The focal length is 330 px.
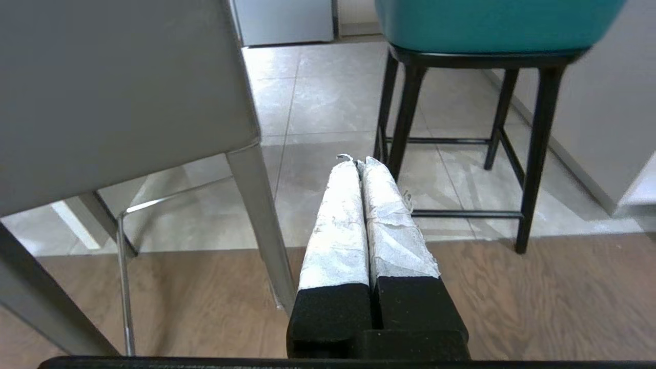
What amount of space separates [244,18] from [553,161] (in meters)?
1.91

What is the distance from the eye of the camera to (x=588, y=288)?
0.81 meters

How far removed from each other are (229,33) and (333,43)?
2.00 m

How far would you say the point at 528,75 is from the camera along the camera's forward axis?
49.51 inches

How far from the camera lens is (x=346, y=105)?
1.56 metres

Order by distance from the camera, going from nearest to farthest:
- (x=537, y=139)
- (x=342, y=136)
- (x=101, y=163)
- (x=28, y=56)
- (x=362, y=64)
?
(x=28, y=56)
(x=101, y=163)
(x=537, y=139)
(x=342, y=136)
(x=362, y=64)

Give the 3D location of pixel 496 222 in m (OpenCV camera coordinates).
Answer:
(0.495, 0.097, 0.984)

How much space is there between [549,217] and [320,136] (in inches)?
33.59

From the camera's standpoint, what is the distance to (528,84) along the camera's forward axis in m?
1.26

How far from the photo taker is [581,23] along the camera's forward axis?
0.51 metres

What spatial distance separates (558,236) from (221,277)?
94.6 centimetres

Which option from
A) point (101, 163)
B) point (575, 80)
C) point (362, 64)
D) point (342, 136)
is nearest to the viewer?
point (101, 163)

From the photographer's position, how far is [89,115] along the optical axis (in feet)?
1.08

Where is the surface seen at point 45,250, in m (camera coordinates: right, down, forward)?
(-0.857, 0.184, 0.999)

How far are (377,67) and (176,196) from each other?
1.31 m

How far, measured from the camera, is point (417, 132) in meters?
1.38

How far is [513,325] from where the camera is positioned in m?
0.76

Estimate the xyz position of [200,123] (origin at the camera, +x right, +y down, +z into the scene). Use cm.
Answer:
(-14.8, -7.7, 38.5)

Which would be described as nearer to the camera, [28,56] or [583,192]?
[28,56]

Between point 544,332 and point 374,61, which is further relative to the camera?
point 374,61

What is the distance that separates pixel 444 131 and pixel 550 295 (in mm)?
762

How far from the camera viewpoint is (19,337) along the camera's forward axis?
31.54 inches

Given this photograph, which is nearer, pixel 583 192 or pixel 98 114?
pixel 98 114
